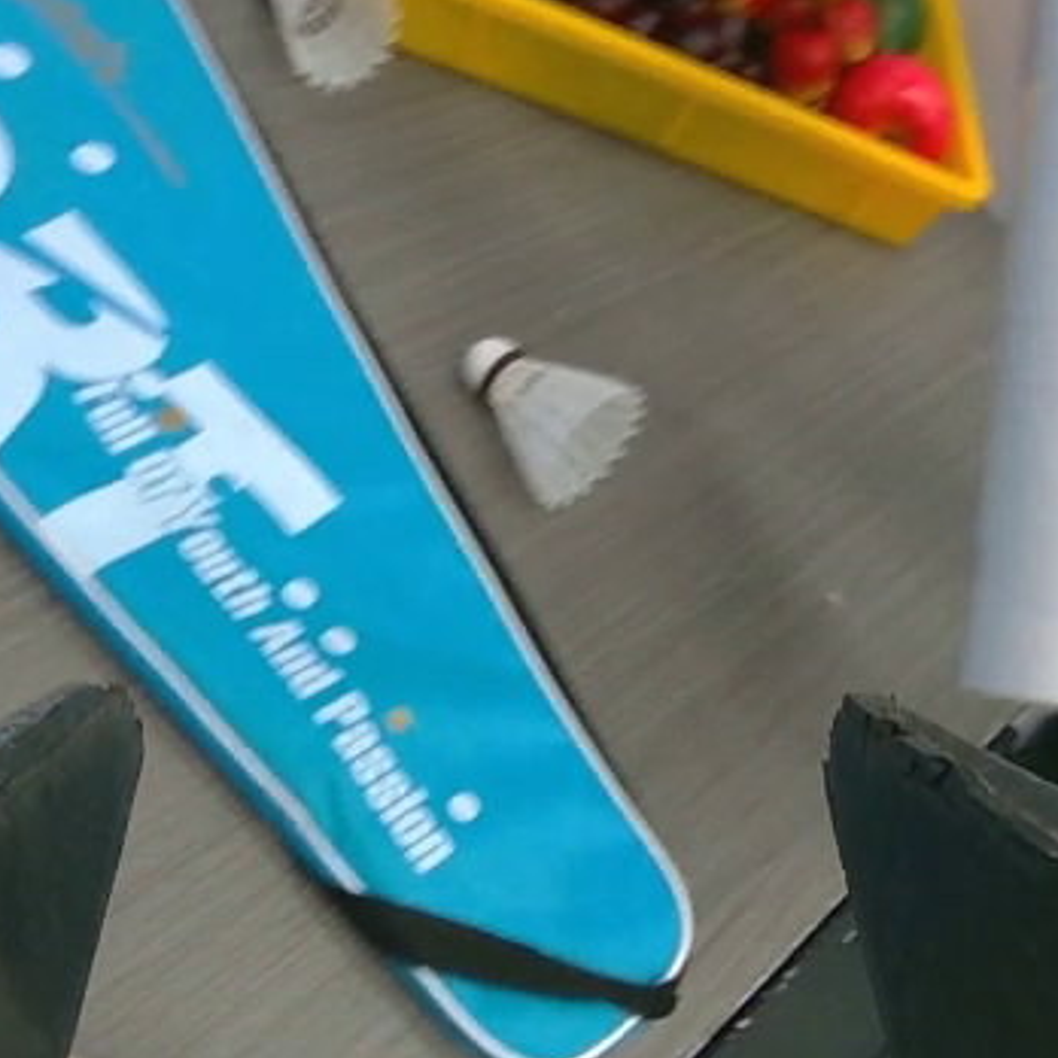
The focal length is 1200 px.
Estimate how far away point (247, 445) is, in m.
0.47
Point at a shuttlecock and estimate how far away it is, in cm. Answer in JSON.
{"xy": [567, 418], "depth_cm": 50.1}
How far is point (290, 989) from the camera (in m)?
0.40
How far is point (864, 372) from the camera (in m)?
0.66
